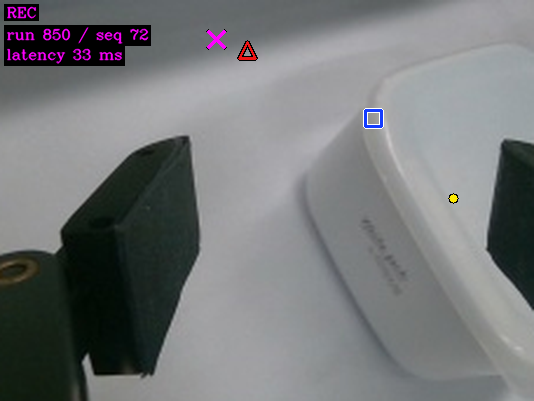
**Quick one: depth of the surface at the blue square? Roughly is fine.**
16 cm

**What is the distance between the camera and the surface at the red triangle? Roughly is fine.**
23 cm

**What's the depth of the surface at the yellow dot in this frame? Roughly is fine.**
16 cm

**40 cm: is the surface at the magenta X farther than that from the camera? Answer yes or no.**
no

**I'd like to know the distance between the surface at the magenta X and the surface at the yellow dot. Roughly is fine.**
13 cm

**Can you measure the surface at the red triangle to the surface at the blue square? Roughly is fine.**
9 cm

